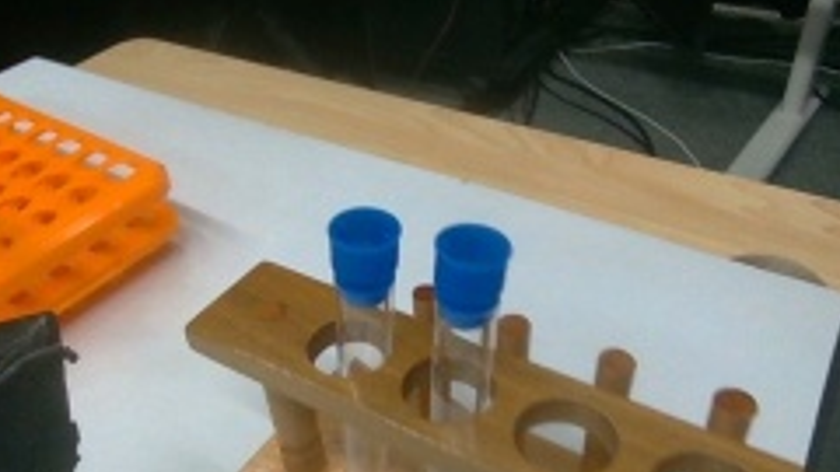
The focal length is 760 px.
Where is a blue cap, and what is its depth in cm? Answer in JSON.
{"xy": [362, 229], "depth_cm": 17.1}
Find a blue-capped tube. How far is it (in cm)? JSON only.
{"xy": [470, 249], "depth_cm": 16.0}
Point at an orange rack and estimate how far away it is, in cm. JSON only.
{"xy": [36, 201], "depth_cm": 34.8}
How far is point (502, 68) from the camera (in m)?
1.69
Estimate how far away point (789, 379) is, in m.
0.28
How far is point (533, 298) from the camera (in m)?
0.33
